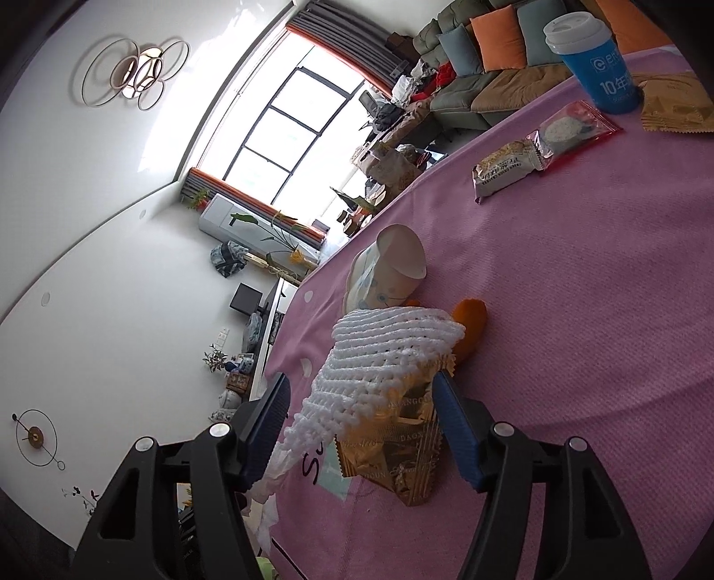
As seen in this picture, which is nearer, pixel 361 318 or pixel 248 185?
pixel 361 318

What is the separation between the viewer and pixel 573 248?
0.356 ft

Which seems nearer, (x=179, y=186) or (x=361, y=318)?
(x=361, y=318)

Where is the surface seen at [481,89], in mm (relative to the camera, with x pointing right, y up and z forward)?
(668, 1204, 1038)

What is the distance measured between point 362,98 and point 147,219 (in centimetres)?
299.0

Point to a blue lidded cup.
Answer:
(594,67)

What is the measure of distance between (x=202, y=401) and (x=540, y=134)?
90.04 inches

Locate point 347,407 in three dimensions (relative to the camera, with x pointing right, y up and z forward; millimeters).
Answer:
(-6, -45, 121)

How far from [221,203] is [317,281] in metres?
3.372

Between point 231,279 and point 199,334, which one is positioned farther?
point 231,279

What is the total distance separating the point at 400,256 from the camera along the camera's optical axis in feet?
0.647

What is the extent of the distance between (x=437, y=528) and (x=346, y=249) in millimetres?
351

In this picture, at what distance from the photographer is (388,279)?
0.193 metres

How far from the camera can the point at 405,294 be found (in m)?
0.201

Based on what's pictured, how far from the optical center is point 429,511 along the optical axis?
0.359ft

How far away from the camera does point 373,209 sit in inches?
42.78

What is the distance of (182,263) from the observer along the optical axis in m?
2.569

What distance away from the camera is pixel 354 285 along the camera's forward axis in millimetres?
244
